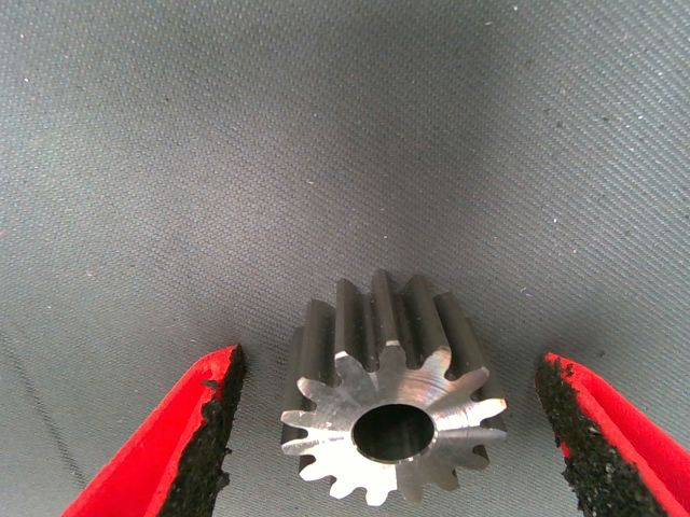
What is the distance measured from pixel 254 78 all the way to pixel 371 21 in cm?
2.2

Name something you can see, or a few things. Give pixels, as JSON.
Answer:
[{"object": "smaller gear", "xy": [391, 404]}]

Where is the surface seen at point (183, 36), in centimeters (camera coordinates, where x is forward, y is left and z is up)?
(7.0, 2.8, 3.8)

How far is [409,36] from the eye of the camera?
71 mm

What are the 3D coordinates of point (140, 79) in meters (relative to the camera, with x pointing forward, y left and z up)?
(0.072, 0.037, 0.032)

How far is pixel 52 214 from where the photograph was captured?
0.272 feet

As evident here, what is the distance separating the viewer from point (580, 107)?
0.252 ft

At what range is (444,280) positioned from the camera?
92mm

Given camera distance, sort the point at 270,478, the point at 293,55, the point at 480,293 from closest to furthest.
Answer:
the point at 293,55 < the point at 480,293 < the point at 270,478

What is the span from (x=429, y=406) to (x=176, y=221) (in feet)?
0.200

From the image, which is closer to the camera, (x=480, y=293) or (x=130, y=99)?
(x=130, y=99)

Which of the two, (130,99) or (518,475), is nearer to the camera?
(130,99)

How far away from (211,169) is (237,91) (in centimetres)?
1.5

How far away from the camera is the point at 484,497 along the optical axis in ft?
0.412

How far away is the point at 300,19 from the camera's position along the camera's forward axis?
2.75 inches

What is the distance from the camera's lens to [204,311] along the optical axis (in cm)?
9.4

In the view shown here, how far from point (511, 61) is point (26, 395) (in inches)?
5.23

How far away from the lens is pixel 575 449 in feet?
0.260
